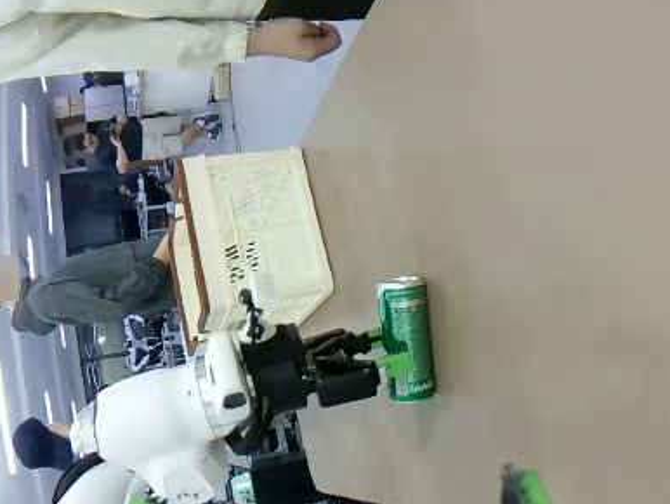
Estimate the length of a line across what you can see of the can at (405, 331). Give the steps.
Actual size ≈ 13.8 cm
Endpoints: (401, 277), (411, 400)
Size in the image = √((411 - 401)² + (400 - 277)²) = 123 px
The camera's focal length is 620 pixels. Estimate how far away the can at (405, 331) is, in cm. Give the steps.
Distance = focal length · actual size / size in the image = 620 · 13.8 / 123 = 69.6 cm
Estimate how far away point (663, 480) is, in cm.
38.4
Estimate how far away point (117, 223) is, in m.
5.444
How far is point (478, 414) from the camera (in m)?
0.616
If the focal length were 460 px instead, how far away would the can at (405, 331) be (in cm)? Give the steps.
Distance = focal length · actual size / size in the image = 460 · 13.8 / 123 = 51.6 cm
